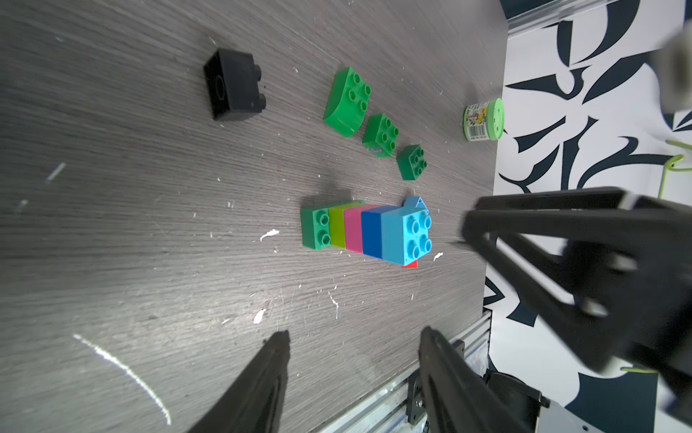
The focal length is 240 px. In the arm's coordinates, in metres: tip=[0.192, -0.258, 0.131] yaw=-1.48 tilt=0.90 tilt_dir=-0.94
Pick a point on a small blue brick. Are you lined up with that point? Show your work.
Small blue brick: pixel (371, 217)
Where the gripper would land if lowered straight down: (234, 277)
Error right in the picture ≈ 0.069 m
Error up in the picture ≈ 0.040 m
Picture right, in the arm's axes = (cos(yaw), sin(yaw)) = (cos(-1.48), sin(-1.48)) = (0.091, -0.996)
Picture up, in the arm's axes = (-sin(yaw), cos(yaw)) = (0.996, 0.091)
Move = error right · picture right + error up · picture up = 0.069 · (0.091, -0.996) + 0.040 · (0.996, 0.091) = (0.046, -0.065) m
Target = tip + move = (0.192, -0.258) + (0.046, -0.065) = (0.238, -0.323) m
Length of the move = √(0.046² + (-0.065)²) = 0.080 m
Lined up (within 0.02 m)? 0.080 ≥ 0.02, so no
